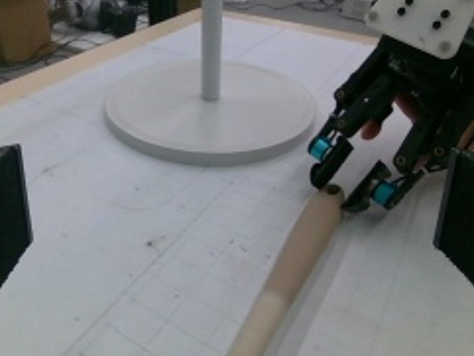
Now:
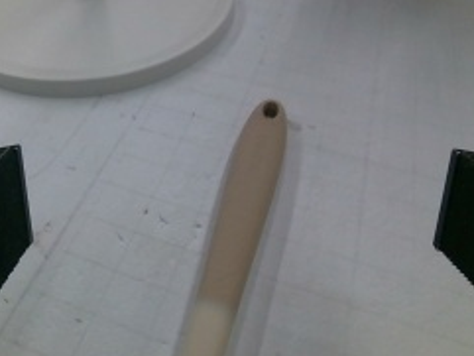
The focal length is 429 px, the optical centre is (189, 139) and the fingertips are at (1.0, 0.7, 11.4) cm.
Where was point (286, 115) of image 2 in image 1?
[344, 195]
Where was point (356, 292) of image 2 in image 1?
[385, 321]
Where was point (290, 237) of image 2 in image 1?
[337, 276]
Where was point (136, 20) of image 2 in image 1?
[240, 121]
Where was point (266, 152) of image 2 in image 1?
[325, 214]
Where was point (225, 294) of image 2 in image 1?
[283, 289]
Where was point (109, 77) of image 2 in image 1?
[216, 153]
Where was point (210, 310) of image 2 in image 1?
[271, 298]
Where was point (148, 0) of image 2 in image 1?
[250, 109]
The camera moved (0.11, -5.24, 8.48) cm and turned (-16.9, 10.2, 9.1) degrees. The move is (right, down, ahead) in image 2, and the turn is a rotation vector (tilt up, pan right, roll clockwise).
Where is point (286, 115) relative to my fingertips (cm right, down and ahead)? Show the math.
Same point in image 1: (344, 195)
Lens distortion: small
Without the rotation = (344, 195) rotated by (16.9, -10.2, -9.1) degrees = (260, 49)
Shift in y = 49 − 115 = -66 px
Pixels from centre = 49 − 139 = -90 px
Depth = (focal length × move down − pixels from centre × move ahead) / shift = (429 × (-5.24) − (-90) × 8.48) / (-66) = (-2247.96 − (-763.2)) / (-66) = -1484.76 / (-66) = 22.5 cm
Right of the camera = (x − centre x) × depth / focal length = (286 − 189) × 22.5 / 429 = 5.1 cm
Down from the camera = (y − centre y) × depth / focal length = (115 − 139) × 22.5 / 429 = -1.3 cm
From the fingertips = (right, down, depth) − fingertips = (5.1, -1.3, 22.5) − (1.0, 0.7, 11.4) = (4.1, -2.0, 11.1) cm
Would closing now pinch that exact spot? no
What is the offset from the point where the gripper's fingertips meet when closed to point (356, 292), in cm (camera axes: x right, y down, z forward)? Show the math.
Same point in image 1: (385, 321)
Lens distortion: small
Without the rotation = (385, 321) rotated by (16.9, -10.2, -9.1) degrees = (303, 156)
Shift in y = 156 − 292 = -136 px
Pixels from centre = 156 − 139 = 17 px
Depth = (focal length × move down − pixels from centre × move ahead) / shift = (429 × (-5.24) − 17 × 8.48) / (-136) = (-2247.96 − 144.16) / (-136) = -2392.12 / (-136) = 17.6 cm
Right of the camera = (x − centre x) × depth / focal length = (356 − 189) × 17.6 / 429 = 6.9 cm
Down from the camera = (y − centre y) × depth / focal length = (292 − 139) × 17.6 / 429 = 6.3 cm
From the fingertips = (right, down, depth) − fingertips = (6.9, 6.3, 17.6) − (1.0, 0.7, 11.4) = (5.9, 5.6, 6.2) cm
Would closing now pinch that exact spot? no
